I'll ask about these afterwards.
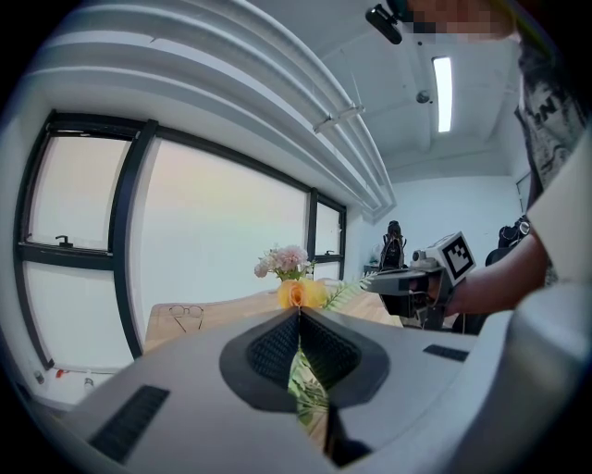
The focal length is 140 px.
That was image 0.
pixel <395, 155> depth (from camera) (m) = 2.52
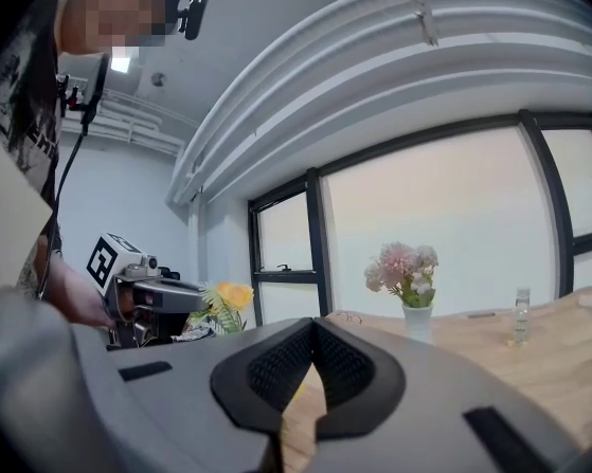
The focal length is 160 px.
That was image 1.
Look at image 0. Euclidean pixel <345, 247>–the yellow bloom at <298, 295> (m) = 2.30
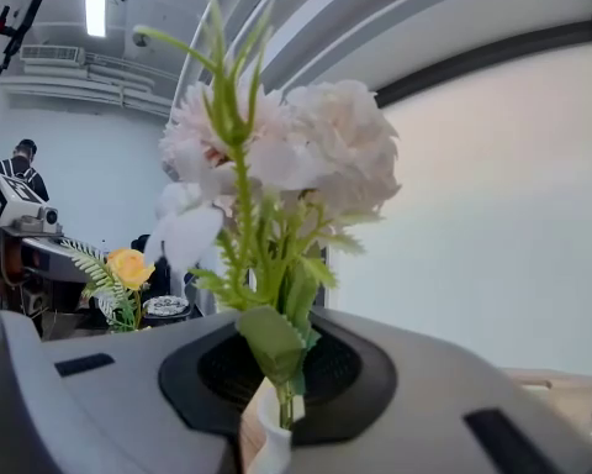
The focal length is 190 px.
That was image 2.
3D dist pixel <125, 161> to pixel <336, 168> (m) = 2.92
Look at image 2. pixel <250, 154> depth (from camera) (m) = 0.07
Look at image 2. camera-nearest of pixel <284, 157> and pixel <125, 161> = pixel <284, 157>
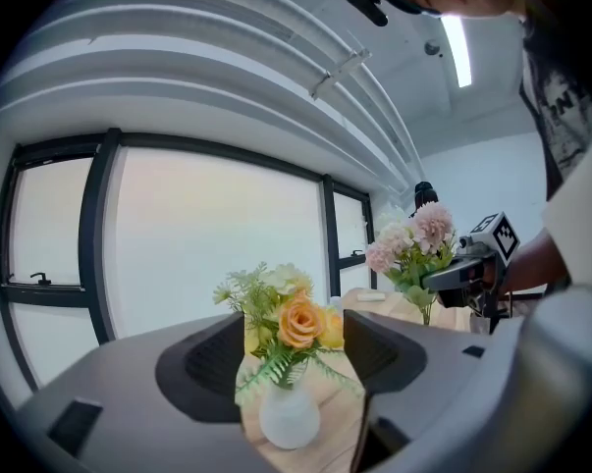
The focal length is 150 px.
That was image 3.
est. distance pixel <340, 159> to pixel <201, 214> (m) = 1.09
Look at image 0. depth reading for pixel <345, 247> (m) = 2.27
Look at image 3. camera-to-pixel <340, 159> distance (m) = 1.11
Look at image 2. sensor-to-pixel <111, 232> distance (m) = 1.68
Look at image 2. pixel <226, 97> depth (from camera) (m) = 0.06
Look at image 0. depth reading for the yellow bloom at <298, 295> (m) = 0.12
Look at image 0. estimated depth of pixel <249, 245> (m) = 1.15
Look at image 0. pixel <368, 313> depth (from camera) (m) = 0.61
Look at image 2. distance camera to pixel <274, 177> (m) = 0.08
